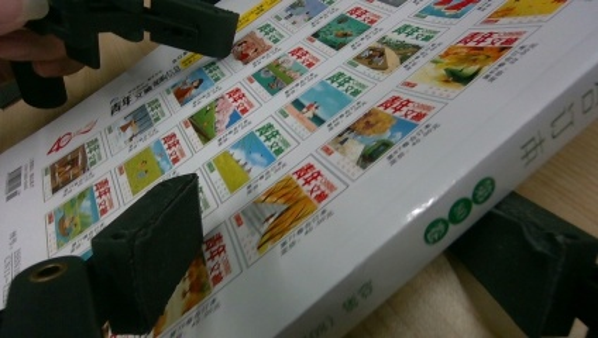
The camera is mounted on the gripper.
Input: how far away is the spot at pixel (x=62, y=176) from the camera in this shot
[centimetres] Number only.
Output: 14.5
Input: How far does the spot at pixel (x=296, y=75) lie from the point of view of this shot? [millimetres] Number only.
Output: 137
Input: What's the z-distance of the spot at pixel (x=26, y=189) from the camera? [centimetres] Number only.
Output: 14.9
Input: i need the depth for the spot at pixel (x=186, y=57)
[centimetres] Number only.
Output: 17.6
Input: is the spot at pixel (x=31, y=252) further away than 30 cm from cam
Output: no
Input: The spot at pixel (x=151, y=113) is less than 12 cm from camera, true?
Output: no
